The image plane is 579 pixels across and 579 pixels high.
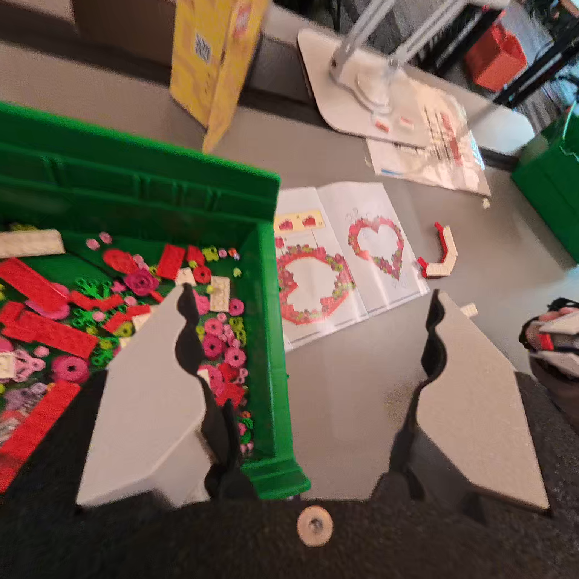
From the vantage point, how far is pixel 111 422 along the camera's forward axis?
0.07 m

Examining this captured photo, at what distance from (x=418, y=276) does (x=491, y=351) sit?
35.1 cm

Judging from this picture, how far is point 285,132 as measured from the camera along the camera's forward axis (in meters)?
0.40

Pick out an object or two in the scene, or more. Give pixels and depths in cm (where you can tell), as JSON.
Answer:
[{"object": "green bin", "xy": [268, 267], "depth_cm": 26.5}, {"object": "white board", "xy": [372, 83], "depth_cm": 49.3}, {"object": "open instruction booklet", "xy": [349, 255], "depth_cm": 37.0}, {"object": "yellow lego box", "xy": [219, 40]}]

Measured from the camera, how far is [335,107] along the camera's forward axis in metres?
0.45

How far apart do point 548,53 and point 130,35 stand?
2.551 ft

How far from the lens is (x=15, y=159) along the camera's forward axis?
0.650ft

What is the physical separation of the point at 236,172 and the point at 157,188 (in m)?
0.06

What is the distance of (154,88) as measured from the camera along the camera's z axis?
0.34m

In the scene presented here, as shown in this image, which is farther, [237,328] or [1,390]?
[237,328]

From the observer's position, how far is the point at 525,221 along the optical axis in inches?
23.59

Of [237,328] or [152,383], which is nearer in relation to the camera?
[152,383]

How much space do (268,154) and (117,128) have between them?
151 millimetres

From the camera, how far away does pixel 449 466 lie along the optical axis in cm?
5.7

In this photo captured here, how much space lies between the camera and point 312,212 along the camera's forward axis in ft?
1.21

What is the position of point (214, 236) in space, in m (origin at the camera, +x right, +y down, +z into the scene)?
(-0.065, -0.046, 0.286)

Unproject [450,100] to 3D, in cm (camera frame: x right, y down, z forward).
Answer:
(32.4, -37.1, 61.4)

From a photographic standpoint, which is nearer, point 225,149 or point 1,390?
point 1,390
